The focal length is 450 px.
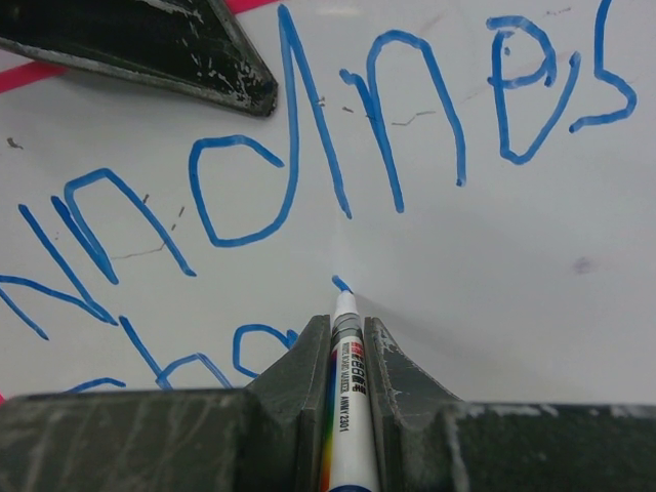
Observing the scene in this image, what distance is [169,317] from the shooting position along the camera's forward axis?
187mm

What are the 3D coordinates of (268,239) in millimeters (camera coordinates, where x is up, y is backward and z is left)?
(3, -172, 23)

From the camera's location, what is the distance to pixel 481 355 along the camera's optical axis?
0.640ft

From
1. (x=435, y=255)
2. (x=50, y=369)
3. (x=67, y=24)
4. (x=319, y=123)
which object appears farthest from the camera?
(x=50, y=369)

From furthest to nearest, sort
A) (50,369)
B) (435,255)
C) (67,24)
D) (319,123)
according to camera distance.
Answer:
1. (50,369)
2. (435,255)
3. (319,123)
4. (67,24)

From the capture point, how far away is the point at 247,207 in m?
0.17

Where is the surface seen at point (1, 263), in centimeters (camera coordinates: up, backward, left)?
(-0.7, -17.7, 12.5)

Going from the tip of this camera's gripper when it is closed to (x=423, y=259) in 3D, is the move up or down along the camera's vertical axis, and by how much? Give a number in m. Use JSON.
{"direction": "up", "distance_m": 0.023}

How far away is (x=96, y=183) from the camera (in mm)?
164

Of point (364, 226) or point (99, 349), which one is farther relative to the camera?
point (99, 349)

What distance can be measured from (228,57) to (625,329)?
197 millimetres

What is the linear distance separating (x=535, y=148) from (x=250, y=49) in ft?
0.34

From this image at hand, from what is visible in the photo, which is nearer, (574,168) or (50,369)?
(574,168)

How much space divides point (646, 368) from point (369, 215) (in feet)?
0.51

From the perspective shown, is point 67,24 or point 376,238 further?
point 376,238

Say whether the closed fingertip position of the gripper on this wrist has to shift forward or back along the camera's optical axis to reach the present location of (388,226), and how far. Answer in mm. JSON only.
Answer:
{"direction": "forward", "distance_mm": 22}

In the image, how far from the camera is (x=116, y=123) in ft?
0.51

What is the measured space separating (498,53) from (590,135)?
4.7 centimetres

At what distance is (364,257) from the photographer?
0.18 m

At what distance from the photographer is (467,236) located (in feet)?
0.56

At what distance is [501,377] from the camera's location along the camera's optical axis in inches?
7.89

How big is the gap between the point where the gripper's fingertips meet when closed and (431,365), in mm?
68

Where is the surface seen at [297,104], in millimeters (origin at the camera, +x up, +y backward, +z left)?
(48, -153, 10)

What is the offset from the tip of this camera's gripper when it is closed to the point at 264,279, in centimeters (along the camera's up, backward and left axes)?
(1.5, -3.2, 3.2)

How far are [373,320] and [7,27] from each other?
0.429 ft

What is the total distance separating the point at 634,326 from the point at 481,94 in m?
0.13

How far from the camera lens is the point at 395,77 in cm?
14.9
